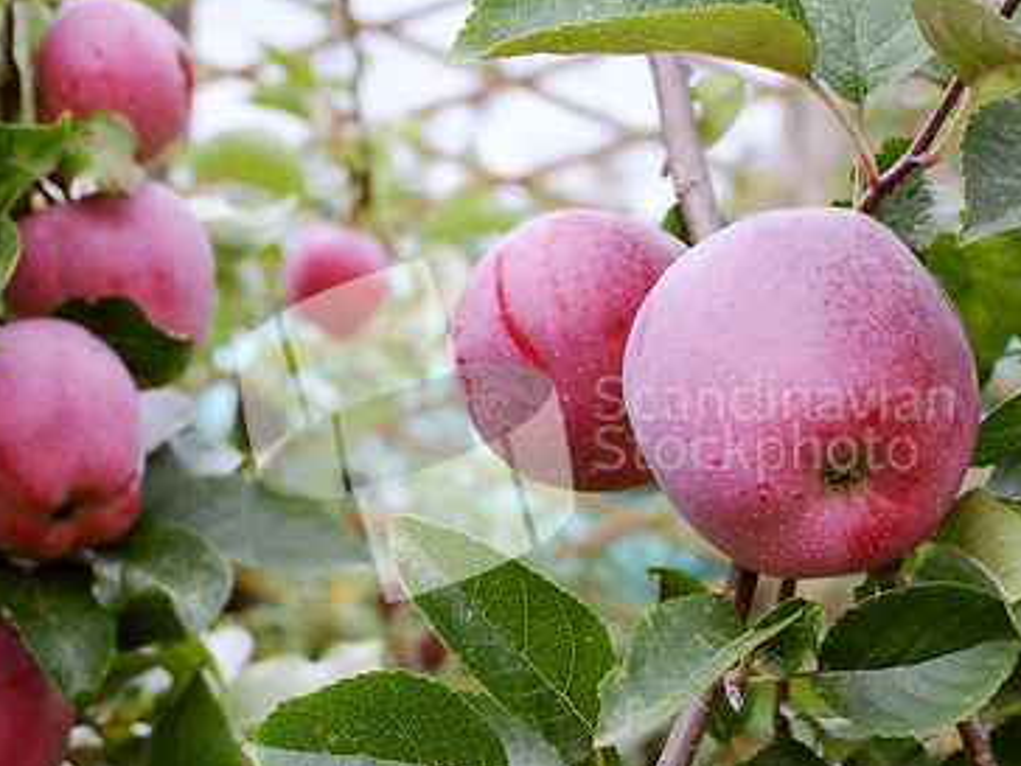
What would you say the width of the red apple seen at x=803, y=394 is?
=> 7.8 centimetres
